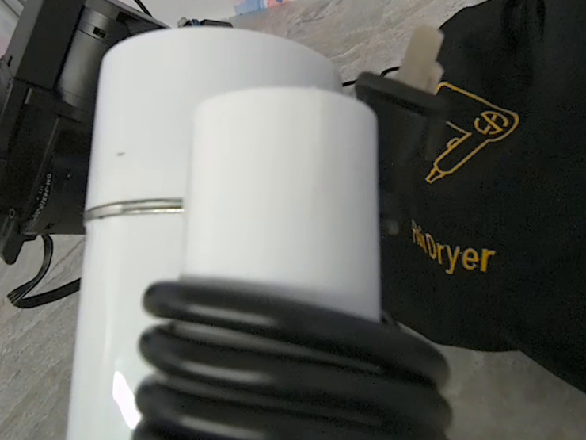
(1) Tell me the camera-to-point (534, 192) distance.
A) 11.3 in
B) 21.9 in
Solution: A) 11.3 in
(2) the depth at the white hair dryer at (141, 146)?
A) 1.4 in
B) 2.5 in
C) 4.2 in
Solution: C) 4.2 in
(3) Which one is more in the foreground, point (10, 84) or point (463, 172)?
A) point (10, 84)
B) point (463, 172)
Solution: A) point (10, 84)
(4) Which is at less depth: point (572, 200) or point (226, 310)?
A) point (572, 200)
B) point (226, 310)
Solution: B) point (226, 310)
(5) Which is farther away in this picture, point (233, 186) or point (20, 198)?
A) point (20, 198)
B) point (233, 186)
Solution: A) point (20, 198)
